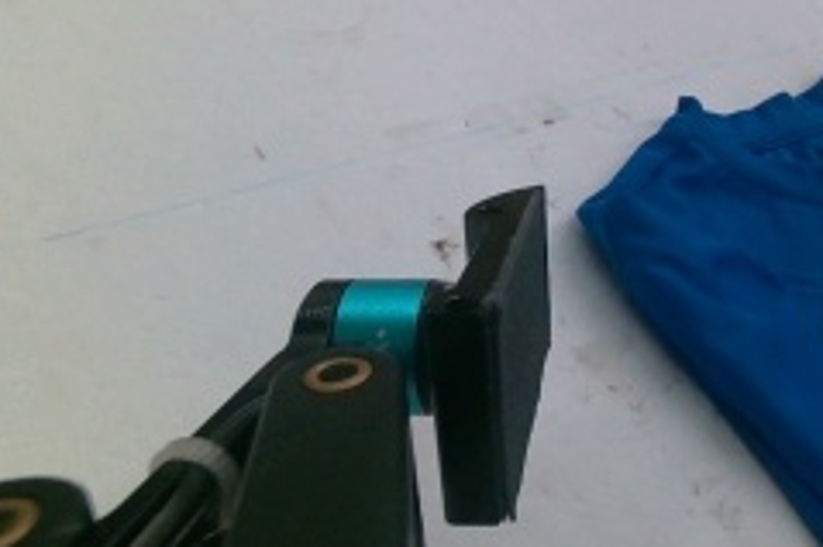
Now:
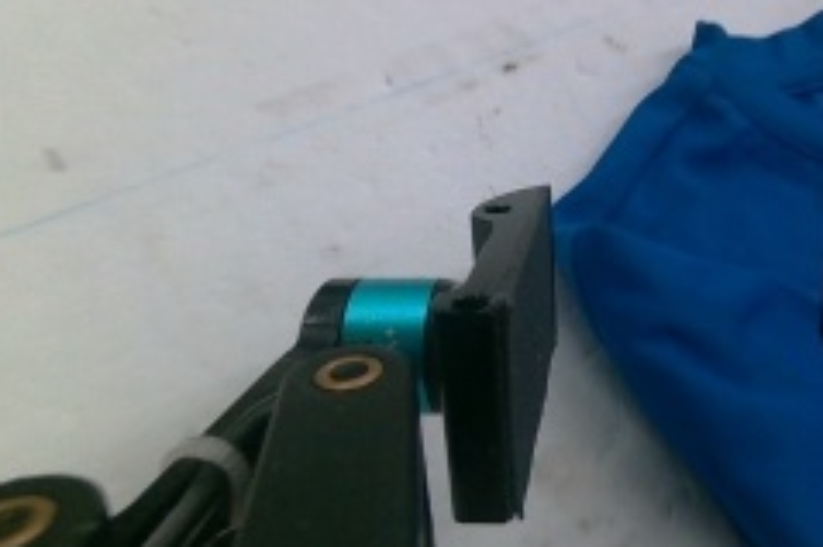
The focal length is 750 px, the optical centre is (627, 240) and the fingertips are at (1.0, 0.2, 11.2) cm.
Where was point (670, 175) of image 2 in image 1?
[663, 191]
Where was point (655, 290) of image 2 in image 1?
[655, 261]
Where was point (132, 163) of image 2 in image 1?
[307, 158]
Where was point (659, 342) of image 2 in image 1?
[660, 291]
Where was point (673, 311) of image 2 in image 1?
[667, 276]
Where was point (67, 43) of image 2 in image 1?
[260, 86]
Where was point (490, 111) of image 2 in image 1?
[537, 147]
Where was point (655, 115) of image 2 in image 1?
[651, 153]
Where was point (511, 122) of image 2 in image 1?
[551, 154]
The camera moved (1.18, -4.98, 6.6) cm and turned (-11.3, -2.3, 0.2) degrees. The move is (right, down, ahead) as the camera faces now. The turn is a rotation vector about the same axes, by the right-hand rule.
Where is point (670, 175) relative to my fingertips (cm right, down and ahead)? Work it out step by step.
Same point in image 1: (663, 191)
Lens distortion: small
With the camera's turn undone = (663, 191) rotated by (11.3, 2.3, -0.2) degrees = (695, 38)
Disparity in y = 38 - 175 = -137 px
Pixels from centre = 38 - 240 = -202 px
Depth = (focal length * move down - pixels from centre * move ahead) / disparity = (750 * (-4.98) - (-202) * 6.6) / (-137) = (-3735 - (-1333.2)) / (-137) = -2401.8 / (-137) = 17.5 cm
Right of the camera = (x - centre x) * depth / focal length = (670 - 627) * 17.5 / 750 = 1.0 cm
Down from the camera = (y - centre y) * depth / focal length = (175 - 240) * 17.5 / 750 = -1.5 cm
Offset = (right, down, depth) - fingertips = (1.0, -1.5, 17.5) - (1.0, 0.2, 11.2) = (0.0, -1.7, 6.3) cm
Between the fingers? no
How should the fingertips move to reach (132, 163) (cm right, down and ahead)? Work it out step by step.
Same point in image 1: (307, 158)
Lens distortion: small
With the camera's turn undone = (307, 158) rotated by (11.3, 2.3, -0.2) degrees = (329, 7)
Disparity in x = 329 - 132 = 197 px
Pixels from centre = 329 - 627 = -298 px
Depth = (focal length * move right - pixels from centre * move ahead) / disparity = (750 * 1.18 - (-298) * 6.6) / 197 = (885 - (-1966.8)) / 197 = 2851.8 / 197 = 14.5 cm
Right of the camera = (x - centre x) * depth / focal length = (132 - 627) * 14.5 / 750 = -9.6 cm
Down from the camera = (y - centre y) * depth / focal length = (163 - 240) * 14.5 / 750 = -1.5 cm
Offset = (right, down, depth) - fingertips = (-9.6, -1.5, 14.5) - (1.0, 0.2, 11.2) = (-10.6, -1.7, 3.3) cm
Between the fingers? no
